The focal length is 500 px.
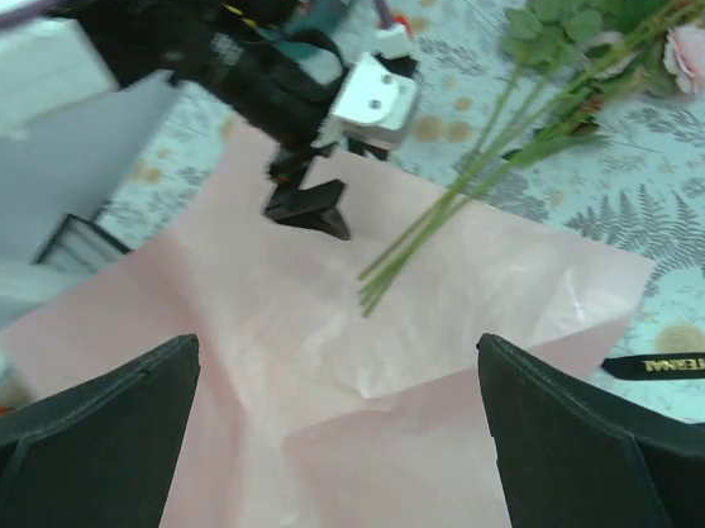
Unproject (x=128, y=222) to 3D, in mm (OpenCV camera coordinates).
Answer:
(-333, -62, 730)

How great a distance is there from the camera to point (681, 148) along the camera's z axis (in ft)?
1.74

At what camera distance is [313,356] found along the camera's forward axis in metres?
0.58

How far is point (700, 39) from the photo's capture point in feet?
1.63

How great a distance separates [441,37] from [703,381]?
49.9cm

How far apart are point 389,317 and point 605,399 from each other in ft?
1.57

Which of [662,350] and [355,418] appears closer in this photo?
[662,350]

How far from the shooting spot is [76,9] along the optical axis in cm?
26.1

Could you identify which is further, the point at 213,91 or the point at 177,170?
the point at 177,170

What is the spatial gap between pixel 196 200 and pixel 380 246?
0.28 m

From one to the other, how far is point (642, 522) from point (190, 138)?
763 millimetres

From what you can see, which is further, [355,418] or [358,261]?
[358,261]

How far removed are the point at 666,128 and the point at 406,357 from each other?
1.224ft

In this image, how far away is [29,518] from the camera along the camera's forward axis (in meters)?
0.07

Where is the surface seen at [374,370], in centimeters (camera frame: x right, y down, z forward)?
(2.4, 12.0, 55.8)

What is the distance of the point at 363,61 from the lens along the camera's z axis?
32.0cm

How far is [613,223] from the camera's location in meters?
0.53

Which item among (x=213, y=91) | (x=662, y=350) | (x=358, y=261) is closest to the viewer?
(x=213, y=91)

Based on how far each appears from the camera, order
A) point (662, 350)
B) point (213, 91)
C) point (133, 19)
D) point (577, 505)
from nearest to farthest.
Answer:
point (577, 505)
point (133, 19)
point (213, 91)
point (662, 350)

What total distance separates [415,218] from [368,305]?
0.384 feet

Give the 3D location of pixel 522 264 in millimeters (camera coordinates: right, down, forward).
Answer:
(183, 0, 541)

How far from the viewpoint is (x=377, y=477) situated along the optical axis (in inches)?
20.50

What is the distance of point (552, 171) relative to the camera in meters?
0.56
